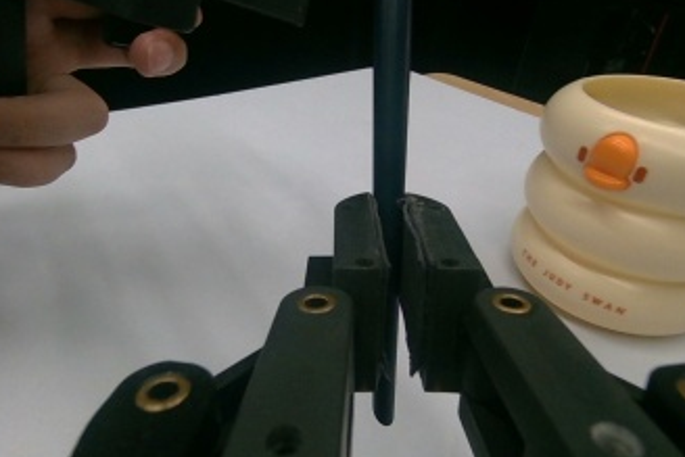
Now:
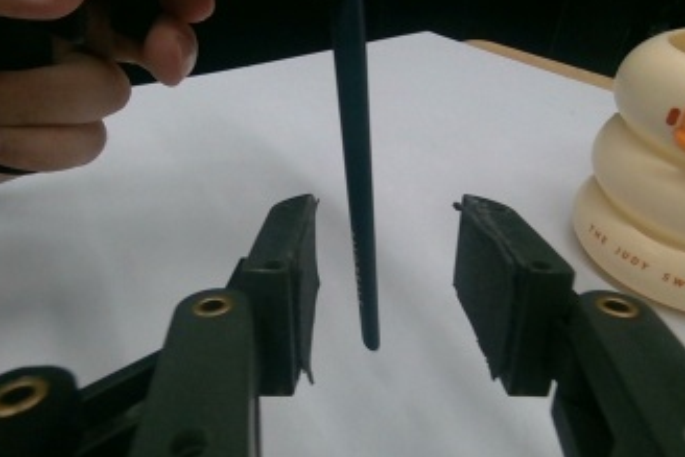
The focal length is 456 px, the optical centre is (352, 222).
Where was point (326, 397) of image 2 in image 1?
hidden
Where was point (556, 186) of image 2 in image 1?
[501, 213]
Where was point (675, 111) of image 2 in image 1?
[584, 149]
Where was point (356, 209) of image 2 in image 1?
moved
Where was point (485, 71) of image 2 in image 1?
[444, 104]
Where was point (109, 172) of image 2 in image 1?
[75, 194]
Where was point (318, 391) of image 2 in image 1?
hidden
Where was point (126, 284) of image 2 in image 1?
[86, 303]
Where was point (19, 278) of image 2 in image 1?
out of view
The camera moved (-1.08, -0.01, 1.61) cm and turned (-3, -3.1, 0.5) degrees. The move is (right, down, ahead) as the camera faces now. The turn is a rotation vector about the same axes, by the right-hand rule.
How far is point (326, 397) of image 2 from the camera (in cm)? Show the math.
In image 1: hidden, so can't triangulate
Estimated depth: about 16.2 cm
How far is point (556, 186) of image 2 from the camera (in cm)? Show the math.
In image 1: (501, 213)
Lens distortion: small
Corrected for the turn = (501, 213) rotated by (3, 3.1, -0.5) degrees = (529, 187)
Disparity in x = 529 - 556 = -27 px
Pixels from centre = 529 - 352 = 177 px
Depth = (focal length * move right - pixels from centre * move ahead) / disparity = (456 * (-1.08) - 177 * 1.61) / (-27) = (-492.48 - 284.97) / (-27) = -777.45 / (-27) = 28.8 cm
